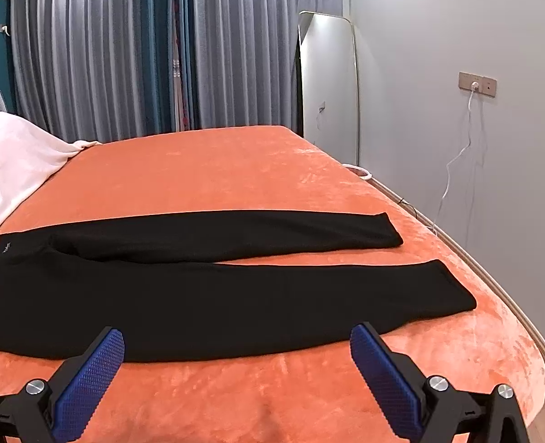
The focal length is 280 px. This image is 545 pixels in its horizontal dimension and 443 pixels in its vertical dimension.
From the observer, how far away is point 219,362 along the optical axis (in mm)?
268

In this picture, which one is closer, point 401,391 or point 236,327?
point 401,391

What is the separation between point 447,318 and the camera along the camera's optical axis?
1.059ft

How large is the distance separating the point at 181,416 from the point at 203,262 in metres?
0.238

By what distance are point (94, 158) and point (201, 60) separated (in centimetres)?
105.8

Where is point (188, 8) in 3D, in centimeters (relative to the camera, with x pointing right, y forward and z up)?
(-50.7, 144.6, 148.3)

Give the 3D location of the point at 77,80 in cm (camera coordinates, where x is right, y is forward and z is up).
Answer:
(-136.8, 148.6, 108.3)

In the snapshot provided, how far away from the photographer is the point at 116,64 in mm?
1524

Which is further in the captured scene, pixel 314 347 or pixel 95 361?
pixel 314 347

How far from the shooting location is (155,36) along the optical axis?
4.911 feet

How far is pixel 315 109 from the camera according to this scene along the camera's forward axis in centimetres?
246.1

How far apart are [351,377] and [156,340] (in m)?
0.219

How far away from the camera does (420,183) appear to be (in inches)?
57.03

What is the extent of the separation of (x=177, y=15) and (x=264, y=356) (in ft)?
6.750

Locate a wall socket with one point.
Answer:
(477, 85)

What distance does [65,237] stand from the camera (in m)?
0.416

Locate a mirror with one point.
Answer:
[330, 86]

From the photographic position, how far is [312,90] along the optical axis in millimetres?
2310

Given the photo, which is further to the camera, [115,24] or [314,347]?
[115,24]

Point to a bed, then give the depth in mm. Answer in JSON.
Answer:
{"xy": [237, 426], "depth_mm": 202}
